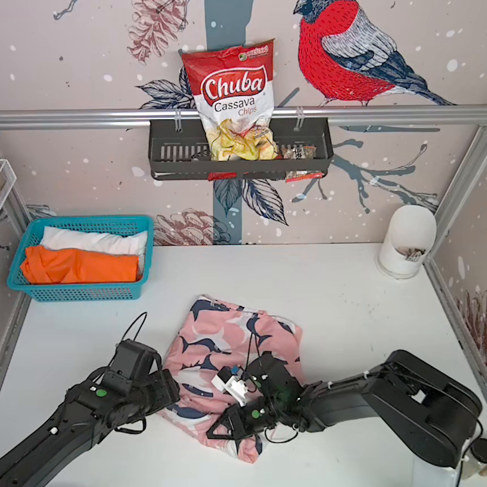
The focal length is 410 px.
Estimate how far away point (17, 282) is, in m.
1.063
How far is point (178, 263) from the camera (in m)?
1.203
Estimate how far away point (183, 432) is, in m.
0.874
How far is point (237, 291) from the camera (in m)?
1.131
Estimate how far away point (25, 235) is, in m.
1.152
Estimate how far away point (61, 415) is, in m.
0.557
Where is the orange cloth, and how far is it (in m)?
(39, 264), 1.081 m
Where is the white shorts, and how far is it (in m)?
(134, 245), 1.139 m
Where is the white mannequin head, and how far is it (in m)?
(412, 227), 1.100 m
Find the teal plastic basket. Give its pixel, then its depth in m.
(93, 258), 1.118 m
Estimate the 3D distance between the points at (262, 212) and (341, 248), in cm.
26.3
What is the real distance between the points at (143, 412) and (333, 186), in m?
0.801
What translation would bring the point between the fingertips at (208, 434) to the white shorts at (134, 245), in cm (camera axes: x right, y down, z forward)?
-20.7, -42.1, 27.3
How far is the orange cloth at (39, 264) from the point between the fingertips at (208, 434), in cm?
61.7
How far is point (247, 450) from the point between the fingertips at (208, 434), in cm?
8.6
